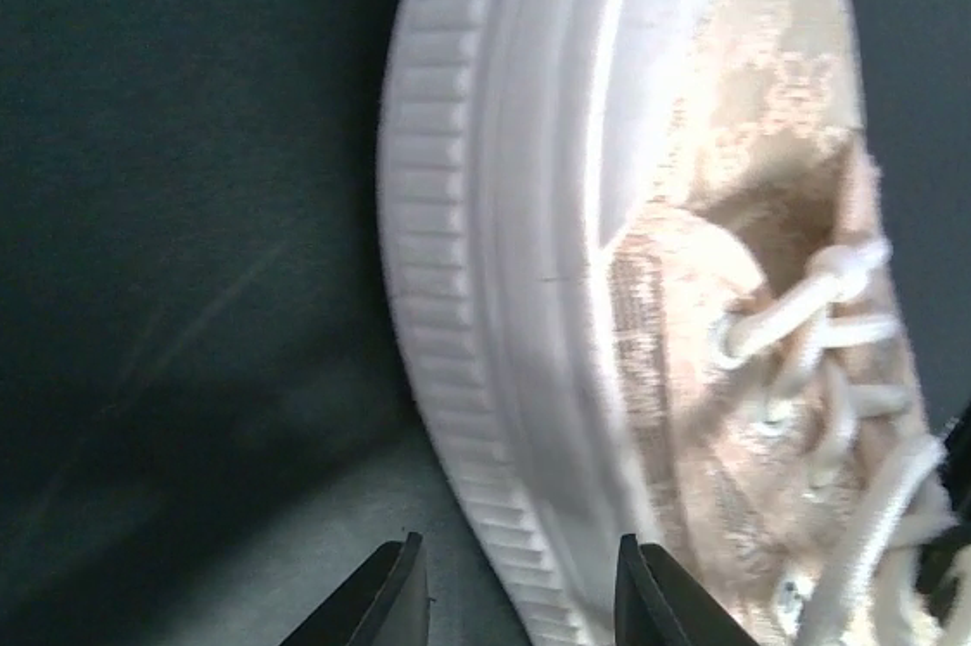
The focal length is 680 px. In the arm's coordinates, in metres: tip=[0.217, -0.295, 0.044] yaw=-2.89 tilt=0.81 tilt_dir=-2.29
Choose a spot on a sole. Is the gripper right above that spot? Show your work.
Sole: pixel (481, 270)
Where the gripper would land: (389, 520)
Error right in the picture: about 0.000 m
Error up in the picture: about 0.044 m
Picture right, in the arm's axes = (cos(yaw), sin(yaw)) = (cos(-2.89), sin(-2.89)) = (-0.969, -0.249)
Picture up, in the arm's axes = (-sin(yaw), cos(yaw)) = (0.249, -0.969)
Move = error right * picture right + error up * picture up = 0.000 * (-0.969, -0.249) + 0.044 * (0.249, -0.969) = (0.011, -0.043) m
Goal = tip + move = (0.217, -0.295) + (0.011, -0.043) = (0.228, -0.338) m
Distance to move = sqrt(0.011^2 + (-0.043)^2) = 0.044 m
Lined up (within 0.02 m)? 0.044 >= 0.02, so no
